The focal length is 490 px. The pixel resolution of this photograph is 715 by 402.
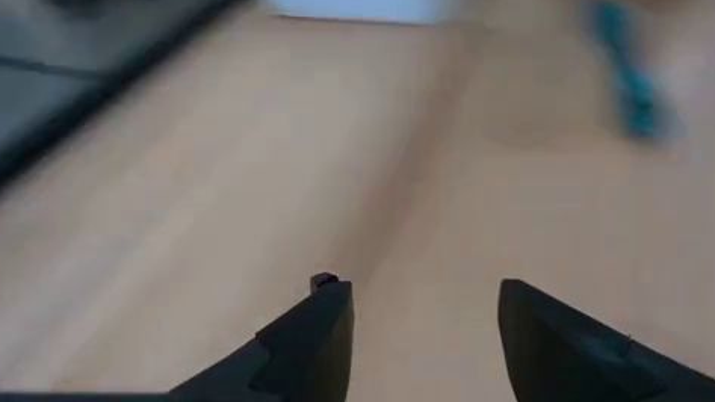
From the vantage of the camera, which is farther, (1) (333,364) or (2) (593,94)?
(2) (593,94)

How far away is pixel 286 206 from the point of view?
29.8cm

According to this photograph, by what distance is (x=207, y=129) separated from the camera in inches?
14.71

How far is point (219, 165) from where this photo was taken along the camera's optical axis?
0.338 meters

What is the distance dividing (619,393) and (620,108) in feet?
0.994

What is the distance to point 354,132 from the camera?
1.120 feet

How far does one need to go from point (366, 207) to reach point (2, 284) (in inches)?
8.37

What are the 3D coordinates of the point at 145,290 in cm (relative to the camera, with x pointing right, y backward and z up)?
(-11.3, -26.8, -4.8)

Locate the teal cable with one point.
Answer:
[628,71]

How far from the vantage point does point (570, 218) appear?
255mm

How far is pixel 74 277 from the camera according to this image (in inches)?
11.18

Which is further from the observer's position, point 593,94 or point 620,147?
point 593,94

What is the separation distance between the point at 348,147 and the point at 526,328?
252 mm

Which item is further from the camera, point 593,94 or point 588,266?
point 593,94

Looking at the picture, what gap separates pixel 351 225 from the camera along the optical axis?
27.8 centimetres

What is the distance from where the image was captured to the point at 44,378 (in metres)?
0.238

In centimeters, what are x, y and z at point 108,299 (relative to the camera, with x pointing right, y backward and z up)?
(-13.2, -26.7, -5.3)

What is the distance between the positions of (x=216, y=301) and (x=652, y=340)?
0.206 meters
